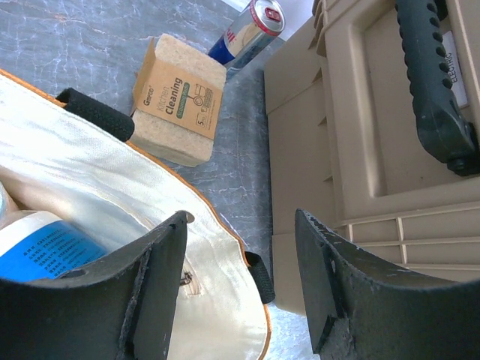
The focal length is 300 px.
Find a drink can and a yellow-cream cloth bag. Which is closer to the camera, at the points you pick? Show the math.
Drink can: at (259, 24), depth ≈ 35.6 cm
Yellow-cream cloth bag: at (65, 168), depth ≈ 15.8 cm
Depths: 15.8 < 35.6
Answer: yellow-cream cloth bag
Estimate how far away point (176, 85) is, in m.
0.360
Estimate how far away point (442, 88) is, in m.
0.158
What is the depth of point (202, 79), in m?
0.384
